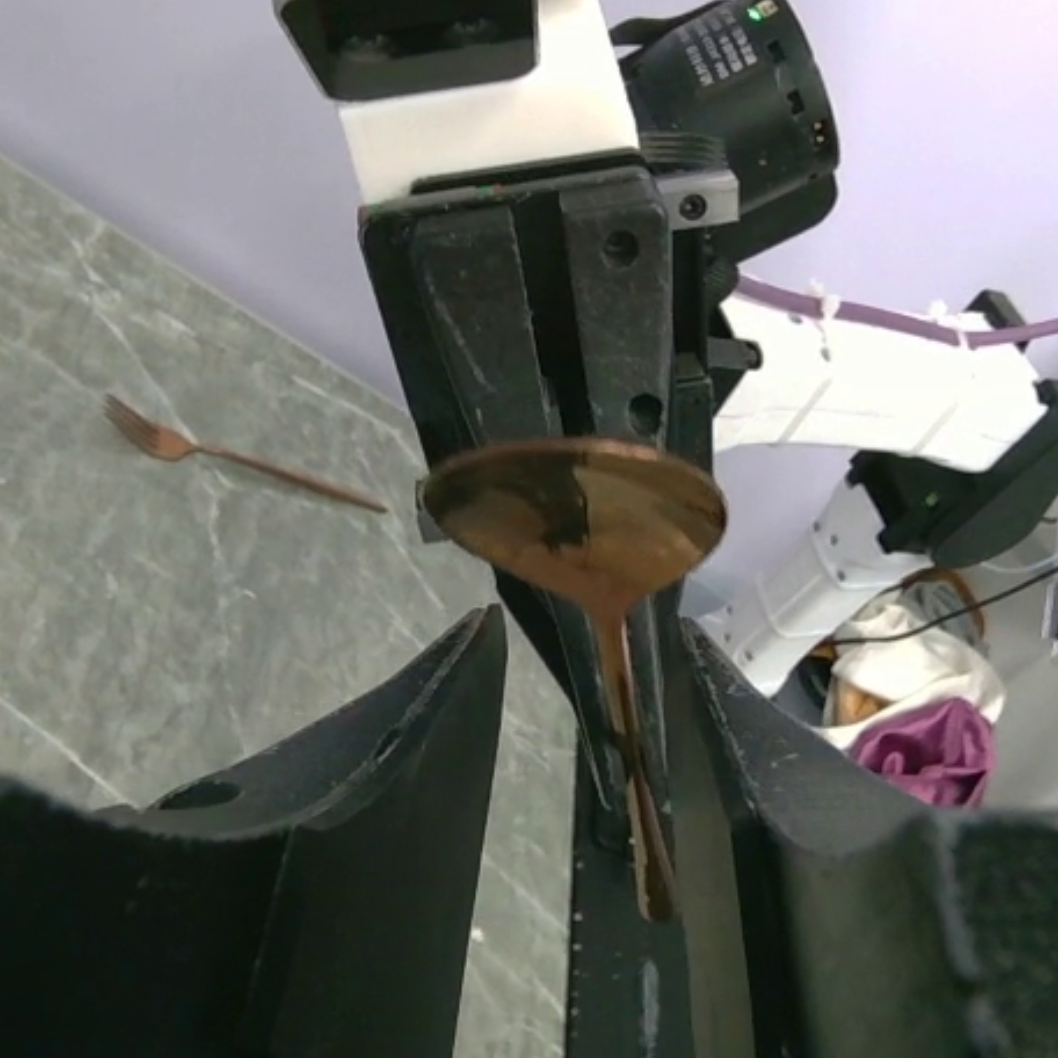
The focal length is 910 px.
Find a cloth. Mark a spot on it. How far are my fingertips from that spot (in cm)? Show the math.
Where the fingertips would meet: pixel (580, 631), depth ~ 14.9 cm
Cloth: pixel (931, 750), depth ~ 94.9 cm
Ahead = object depth - fingertip depth = 94.9 - 14.9 = 80.0 cm
Right of the fingertips ~ 33.6 cm
Down from the fingertips ~ 22.1 cm
Straight-line distance = sqrt(ahead**2 + right**2 + down**2) = sqrt(80.0**2 + 33.6**2 + 22.1**2) = 89.5 cm
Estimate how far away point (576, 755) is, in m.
0.715
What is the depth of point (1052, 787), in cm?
147.5
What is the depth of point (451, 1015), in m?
0.113
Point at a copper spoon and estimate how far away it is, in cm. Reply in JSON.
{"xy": [597, 523], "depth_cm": 11.5}
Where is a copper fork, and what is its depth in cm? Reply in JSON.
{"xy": [147, 435], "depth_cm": 60.8}
